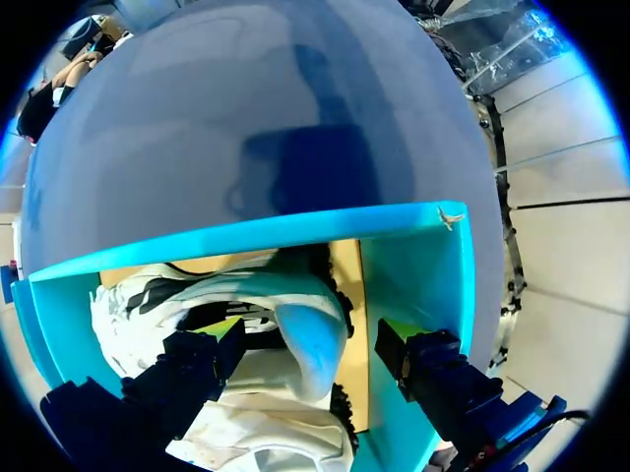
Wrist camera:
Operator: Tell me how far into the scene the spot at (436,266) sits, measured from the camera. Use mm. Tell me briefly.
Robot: The depth of the spot at (436,266) is 76 mm.
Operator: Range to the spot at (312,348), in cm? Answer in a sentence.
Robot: Along the camera's viewing axis, the spot at (312,348) is 7.7 cm out.
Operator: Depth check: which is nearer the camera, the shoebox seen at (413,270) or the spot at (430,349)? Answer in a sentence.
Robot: Of the shoebox seen at (413,270) and the spot at (430,349), the camera is closer to the spot at (430,349).
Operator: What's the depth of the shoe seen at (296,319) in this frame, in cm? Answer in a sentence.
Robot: Relative to the camera, the shoe seen at (296,319) sits at a depth of 8.7 cm.
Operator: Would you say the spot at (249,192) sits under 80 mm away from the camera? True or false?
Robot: False.
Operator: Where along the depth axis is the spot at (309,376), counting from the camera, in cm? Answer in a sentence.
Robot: The z-distance from the camera to the spot at (309,376) is 7.2 cm.
